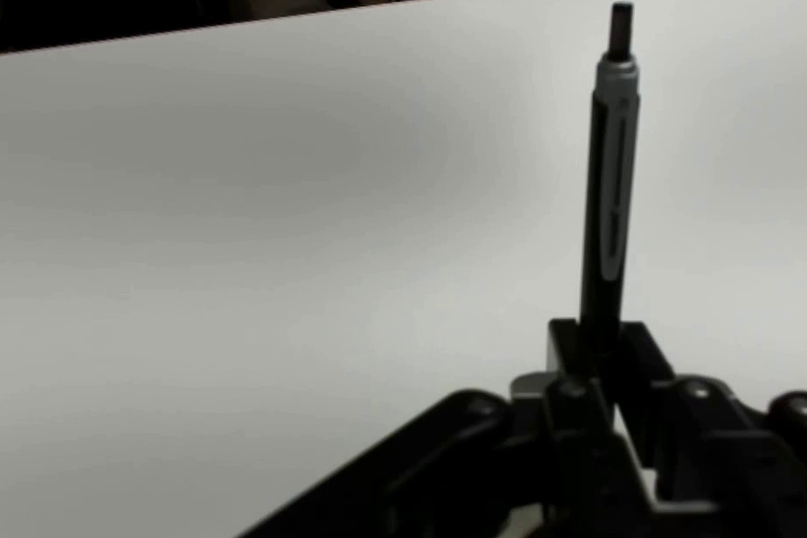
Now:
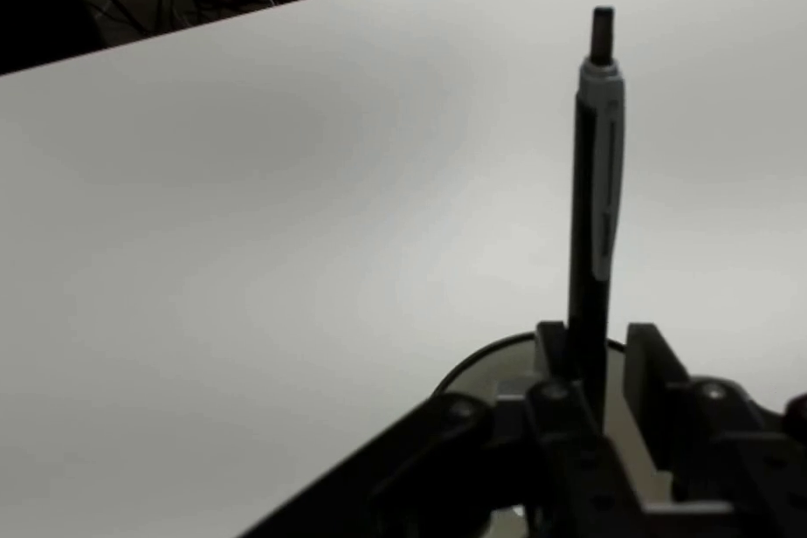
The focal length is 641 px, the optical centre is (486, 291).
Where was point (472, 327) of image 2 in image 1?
[459, 360]
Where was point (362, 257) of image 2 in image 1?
[384, 276]
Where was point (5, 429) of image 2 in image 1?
[83, 362]
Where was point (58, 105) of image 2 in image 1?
[163, 78]
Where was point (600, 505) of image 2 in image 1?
on the gripper
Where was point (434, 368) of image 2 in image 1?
[419, 388]
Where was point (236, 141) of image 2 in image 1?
[303, 142]
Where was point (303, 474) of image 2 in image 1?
[295, 452]
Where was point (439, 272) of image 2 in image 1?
[445, 304]
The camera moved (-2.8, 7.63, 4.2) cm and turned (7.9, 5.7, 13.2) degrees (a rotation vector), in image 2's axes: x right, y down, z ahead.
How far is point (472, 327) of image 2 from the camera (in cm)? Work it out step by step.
In image 1: (459, 360)
Lens distortion: small
With the camera's turn undone = (459, 360) rotated by (-7.9, -5.7, -13.2) degrees = (421, 464)
Disparity in y = 464 - 327 = 137 px
Pixels from centre = 464 - 291 = 173 px
Depth = (focal length × move down - pixels from centre × move ahead) / disparity = (641 × 7.63 - 173 × 4.2) / 137 = (4890.83 - 726.6) / 137 = 4164.23 / 137 = 30.4 cm
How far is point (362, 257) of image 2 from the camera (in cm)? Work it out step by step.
In image 1: (384, 276)
Lens distortion: small
With the camera's turn undone = (384, 276) rotated by (-7.9, -5.7, -13.2) degrees = (326, 397)
Disparity in y = 397 - 257 = 140 px
Pixels from centre = 397 - 291 = 106 px
Depth = (focal length × move down - pixels from centre × move ahead) / disparity = (641 × 7.63 - 106 × 4.2) / 140 = (4890.83 - 445.2) / 140 = 4445.63 / 140 = 31.8 cm
